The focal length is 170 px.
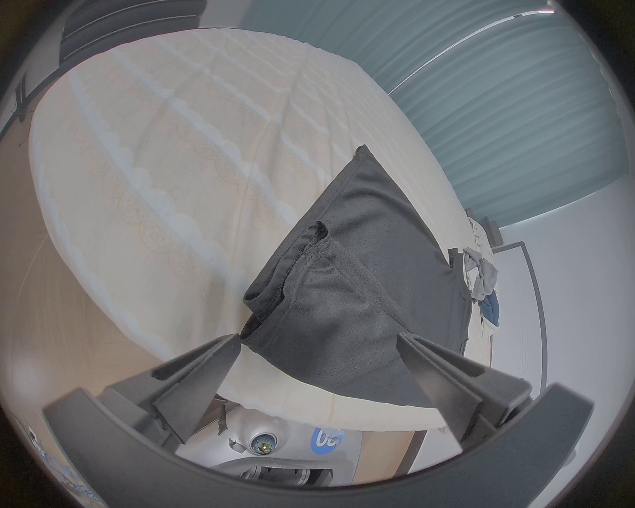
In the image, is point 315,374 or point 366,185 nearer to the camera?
point 315,374

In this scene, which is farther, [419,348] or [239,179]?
[239,179]

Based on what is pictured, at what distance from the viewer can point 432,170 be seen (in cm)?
65.1

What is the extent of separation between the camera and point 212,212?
113mm

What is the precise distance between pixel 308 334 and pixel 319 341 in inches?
0.53

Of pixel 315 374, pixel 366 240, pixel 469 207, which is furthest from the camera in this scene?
pixel 469 207

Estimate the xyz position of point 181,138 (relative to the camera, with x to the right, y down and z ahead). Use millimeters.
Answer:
(-116, -100, 105)

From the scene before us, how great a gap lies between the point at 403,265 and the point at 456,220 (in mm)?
722

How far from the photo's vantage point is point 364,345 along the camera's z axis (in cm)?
15.7

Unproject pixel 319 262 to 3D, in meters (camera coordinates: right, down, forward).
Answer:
(0.003, 0.007, 0.149)

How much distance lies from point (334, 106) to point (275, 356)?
0.408 metres

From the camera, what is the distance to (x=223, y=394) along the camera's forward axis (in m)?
0.090

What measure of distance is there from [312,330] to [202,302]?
86 millimetres

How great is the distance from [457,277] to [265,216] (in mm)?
554

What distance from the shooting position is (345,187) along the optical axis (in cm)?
20.1

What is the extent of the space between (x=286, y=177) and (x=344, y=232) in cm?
8.2

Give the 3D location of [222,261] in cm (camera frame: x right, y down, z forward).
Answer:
(-6.5, 0.5, 11.1)

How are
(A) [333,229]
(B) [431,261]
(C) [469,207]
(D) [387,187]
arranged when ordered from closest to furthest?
1. (A) [333,229]
2. (D) [387,187]
3. (B) [431,261]
4. (C) [469,207]

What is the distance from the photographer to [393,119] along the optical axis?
0.530m

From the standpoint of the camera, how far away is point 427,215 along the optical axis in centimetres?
38.9

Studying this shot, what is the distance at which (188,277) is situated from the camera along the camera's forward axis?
0.095m

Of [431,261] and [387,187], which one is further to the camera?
[431,261]

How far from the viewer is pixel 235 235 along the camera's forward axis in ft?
0.394
